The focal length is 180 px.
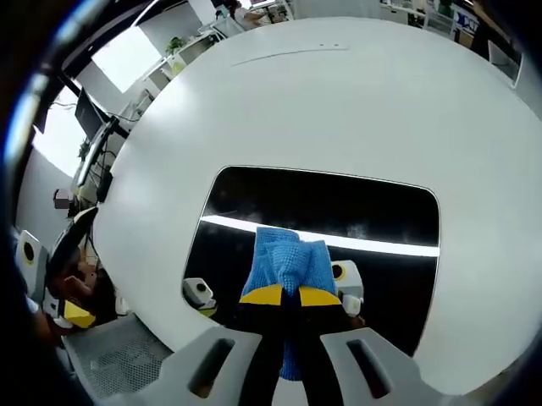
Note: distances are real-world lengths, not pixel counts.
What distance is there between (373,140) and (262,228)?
141 mm

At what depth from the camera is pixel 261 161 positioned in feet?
0.610

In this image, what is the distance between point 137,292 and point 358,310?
0.929ft

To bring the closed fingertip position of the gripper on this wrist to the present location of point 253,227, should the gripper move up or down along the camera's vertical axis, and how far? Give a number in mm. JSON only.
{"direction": "up", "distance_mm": 36}

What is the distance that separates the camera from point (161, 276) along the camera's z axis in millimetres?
175

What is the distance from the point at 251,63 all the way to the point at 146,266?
17.36 inches

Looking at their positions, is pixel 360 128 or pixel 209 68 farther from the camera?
pixel 209 68

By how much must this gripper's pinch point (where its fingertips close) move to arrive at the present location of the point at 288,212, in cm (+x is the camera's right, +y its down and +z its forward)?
(-0.4, -5.0, 2.6)

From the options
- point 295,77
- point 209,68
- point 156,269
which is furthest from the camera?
point 209,68

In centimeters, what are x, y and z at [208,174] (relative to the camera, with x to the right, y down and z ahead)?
(-8.8, -3.9, 20.4)

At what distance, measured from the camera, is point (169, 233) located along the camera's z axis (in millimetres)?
192

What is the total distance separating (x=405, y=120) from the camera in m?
0.158

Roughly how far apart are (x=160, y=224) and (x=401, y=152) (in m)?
0.303

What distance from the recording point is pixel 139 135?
0.367 meters

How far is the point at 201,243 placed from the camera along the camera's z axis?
6.67 inches

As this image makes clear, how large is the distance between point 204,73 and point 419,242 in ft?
1.956

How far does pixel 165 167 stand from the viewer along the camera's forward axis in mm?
244

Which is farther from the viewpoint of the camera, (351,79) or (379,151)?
(351,79)

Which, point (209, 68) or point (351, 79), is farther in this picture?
point (209, 68)

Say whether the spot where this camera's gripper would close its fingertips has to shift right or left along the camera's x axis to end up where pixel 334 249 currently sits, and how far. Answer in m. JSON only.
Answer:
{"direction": "right", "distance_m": 0.031}

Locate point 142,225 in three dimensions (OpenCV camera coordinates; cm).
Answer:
(-21.4, 3.0, 21.6)

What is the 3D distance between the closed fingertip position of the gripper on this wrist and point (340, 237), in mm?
48

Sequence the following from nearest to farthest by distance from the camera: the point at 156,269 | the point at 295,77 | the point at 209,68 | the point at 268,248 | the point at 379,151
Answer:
the point at 268,248
the point at 379,151
the point at 156,269
the point at 295,77
the point at 209,68

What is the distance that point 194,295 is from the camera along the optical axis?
0.151 metres

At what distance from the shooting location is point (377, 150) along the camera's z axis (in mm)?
154

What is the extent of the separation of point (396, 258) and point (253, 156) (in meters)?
0.173

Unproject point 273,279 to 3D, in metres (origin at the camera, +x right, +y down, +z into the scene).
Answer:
(-0.004, 0.048, 0.109)
